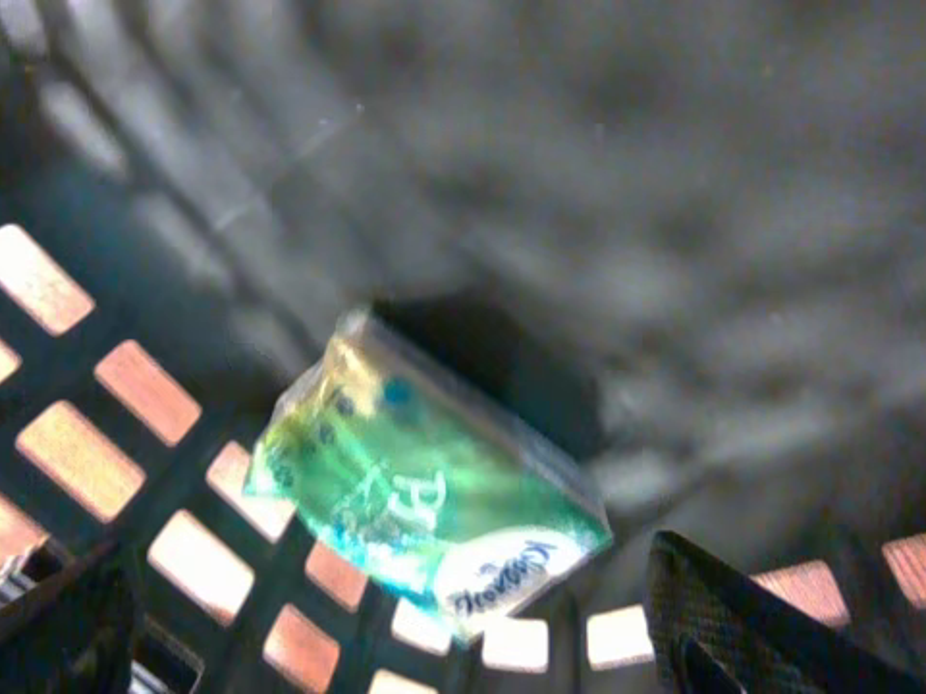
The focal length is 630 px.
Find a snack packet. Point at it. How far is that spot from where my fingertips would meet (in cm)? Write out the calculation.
Where the fingertips would meet: at (390, 569), depth ≈ 9.5 cm
Snack packet: at (427, 484), depth ≈ 13.1 cm
Forward = object depth - fingertip depth = 13.1 - 9.5 = 3.6 cm
Right of the fingertips ≈ 0.7 cm
Down from the fingertips ≈ -0.5 cm
Total distance = √(forward² + right² + down²) = √(3.6² + 0.7² + (-0.5)²) = 3.7 cm
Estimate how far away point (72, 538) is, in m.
0.12
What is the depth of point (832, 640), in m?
0.06
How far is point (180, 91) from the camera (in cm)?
13.1
